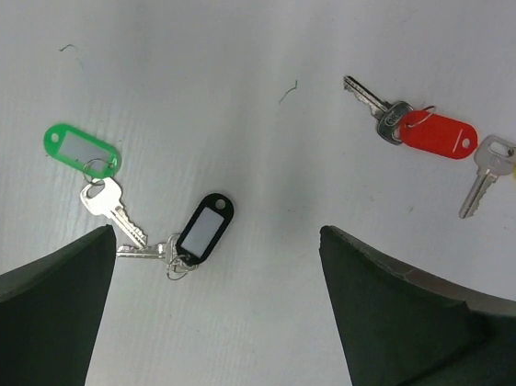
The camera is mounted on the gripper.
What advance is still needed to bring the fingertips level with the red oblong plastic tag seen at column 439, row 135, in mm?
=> 79 millimeters
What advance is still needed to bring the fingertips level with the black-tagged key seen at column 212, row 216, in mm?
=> 47 millimeters
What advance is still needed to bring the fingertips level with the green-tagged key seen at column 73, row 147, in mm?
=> 78 millimeters
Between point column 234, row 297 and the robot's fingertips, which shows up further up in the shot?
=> the robot's fingertips
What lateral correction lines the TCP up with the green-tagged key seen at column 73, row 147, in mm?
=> left by 89 millimeters
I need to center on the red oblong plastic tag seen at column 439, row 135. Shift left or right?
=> right
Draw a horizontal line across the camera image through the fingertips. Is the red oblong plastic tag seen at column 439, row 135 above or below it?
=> above
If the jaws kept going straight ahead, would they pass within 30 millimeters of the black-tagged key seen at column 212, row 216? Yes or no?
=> no
